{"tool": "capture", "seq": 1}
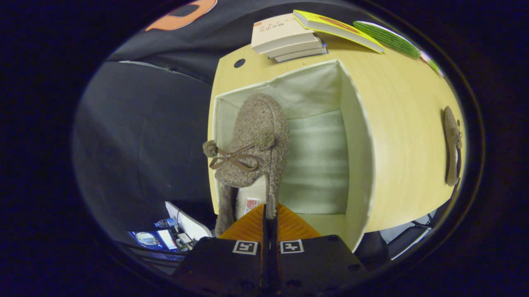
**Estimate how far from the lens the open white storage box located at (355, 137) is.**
About 166 millimeters.

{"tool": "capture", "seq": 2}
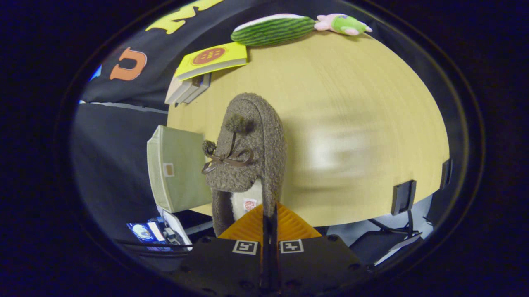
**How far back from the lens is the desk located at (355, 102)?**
It's about 218 millimeters away.

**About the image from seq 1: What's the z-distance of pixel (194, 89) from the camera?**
Roughly 708 millimeters.

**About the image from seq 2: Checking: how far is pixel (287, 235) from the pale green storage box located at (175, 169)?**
Approximately 358 millimeters.

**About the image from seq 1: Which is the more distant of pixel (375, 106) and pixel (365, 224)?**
Pixel (375, 106) is farther.

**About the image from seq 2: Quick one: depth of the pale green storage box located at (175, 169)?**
311 millimeters.

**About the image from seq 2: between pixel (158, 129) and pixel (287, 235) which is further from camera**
The more distant is pixel (158, 129).

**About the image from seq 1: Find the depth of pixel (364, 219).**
Somewhere near 102 millimeters.

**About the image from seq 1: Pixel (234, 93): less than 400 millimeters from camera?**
Yes

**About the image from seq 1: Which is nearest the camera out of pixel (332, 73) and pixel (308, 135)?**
Pixel (332, 73) is closest.

